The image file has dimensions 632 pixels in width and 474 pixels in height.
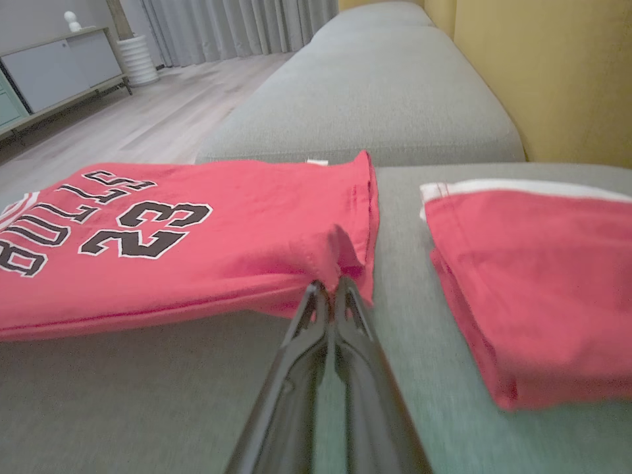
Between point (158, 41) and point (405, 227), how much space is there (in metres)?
4.155

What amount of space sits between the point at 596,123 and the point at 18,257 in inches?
23.37

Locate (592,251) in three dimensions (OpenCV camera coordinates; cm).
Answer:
(13.6, 0.7, 15.2)

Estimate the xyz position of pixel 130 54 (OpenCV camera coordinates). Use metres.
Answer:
(-1.547, -1.514, 2.828)

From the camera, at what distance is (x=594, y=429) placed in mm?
126

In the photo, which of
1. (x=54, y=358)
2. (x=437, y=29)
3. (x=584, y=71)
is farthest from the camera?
(x=437, y=29)

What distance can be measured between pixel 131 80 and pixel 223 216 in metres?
3.354

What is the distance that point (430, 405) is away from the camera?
0.470 ft

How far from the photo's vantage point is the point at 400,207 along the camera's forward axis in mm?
276

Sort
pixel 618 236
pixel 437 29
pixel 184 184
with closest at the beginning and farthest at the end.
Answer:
pixel 618 236, pixel 184 184, pixel 437 29

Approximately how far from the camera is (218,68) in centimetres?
316.4

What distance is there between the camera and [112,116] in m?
2.292

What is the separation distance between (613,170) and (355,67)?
22.58 inches

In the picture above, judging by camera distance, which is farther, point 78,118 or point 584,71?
point 78,118

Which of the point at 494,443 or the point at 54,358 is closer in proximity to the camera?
the point at 494,443

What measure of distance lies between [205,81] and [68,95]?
38.02 inches

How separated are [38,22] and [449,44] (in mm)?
2896

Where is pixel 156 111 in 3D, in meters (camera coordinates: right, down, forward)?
(-1.044, -0.818, 2.215)

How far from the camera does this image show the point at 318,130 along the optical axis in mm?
529

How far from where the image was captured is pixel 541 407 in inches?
5.34

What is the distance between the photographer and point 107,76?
253.8 cm

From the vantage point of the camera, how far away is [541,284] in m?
0.145
